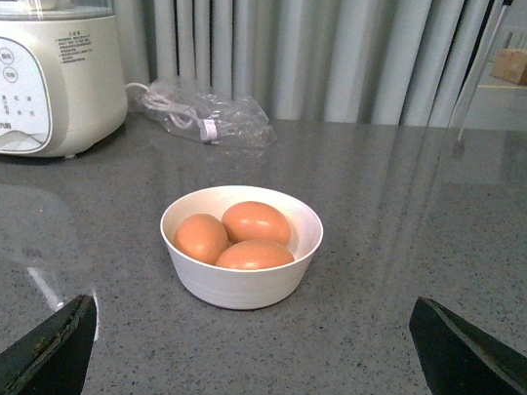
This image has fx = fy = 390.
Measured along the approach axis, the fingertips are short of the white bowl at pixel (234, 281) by 0.12 m.
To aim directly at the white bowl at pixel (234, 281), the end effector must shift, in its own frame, down.
